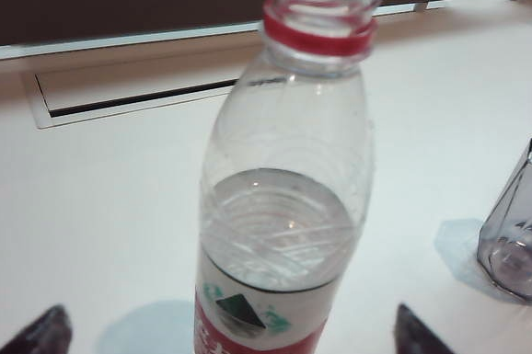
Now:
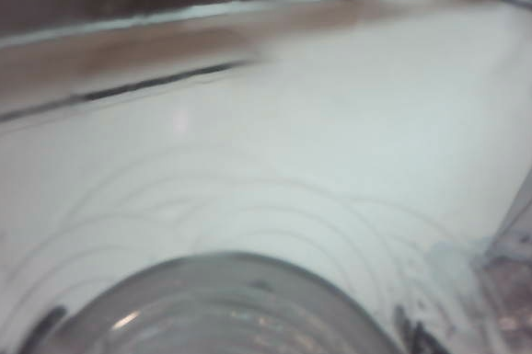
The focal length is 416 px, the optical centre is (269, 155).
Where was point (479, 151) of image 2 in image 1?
[518, 153]
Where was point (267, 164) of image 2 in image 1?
[331, 148]
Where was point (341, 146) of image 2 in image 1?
[393, 140]
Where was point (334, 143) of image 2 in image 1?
[388, 137]
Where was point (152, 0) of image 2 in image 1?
[252, 15]
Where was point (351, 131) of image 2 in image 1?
[404, 128]
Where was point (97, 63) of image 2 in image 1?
[209, 65]
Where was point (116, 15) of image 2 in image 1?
[224, 27]
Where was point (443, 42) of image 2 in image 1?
[511, 54]
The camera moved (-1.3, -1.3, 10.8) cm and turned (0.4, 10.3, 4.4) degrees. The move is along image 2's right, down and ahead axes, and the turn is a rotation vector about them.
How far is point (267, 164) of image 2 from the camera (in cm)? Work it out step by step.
In image 1: (331, 148)
Lens distortion: small
Corrected for the turn = (331, 148) rotated by (-0.4, -10.3, -4.4) degrees = (255, 149)
Shift in y = 149 - 164 = -15 px
Pixels from centre = 149 - 155 = -6 px
Depth = (focal length · move down - pixels from centre · move ahead) / shift = (416 · (-1.3) - (-6) · 10.8) / (-15) = (-540.8 - (-64.8)) / (-15) = -476 / (-15) = 31.7 cm
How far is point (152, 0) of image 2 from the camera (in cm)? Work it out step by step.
In image 1: (252, 15)
Lens distortion: small
Corrected for the turn = (252, 15) rotated by (-0.4, -10.3, -4.4) degrees = (165, 19)
Shift in y = 19 - 0 = 19 px
Pixels from centre = 19 - 155 = -136 px
Depth = (focal length · move down - pixels from centre · move ahead) / shift = (416 · (-1.3) - (-136) · 10.8) / 19 = (-540.8 - (-1468.8)) / 19 = 928 / 19 = 48.8 cm
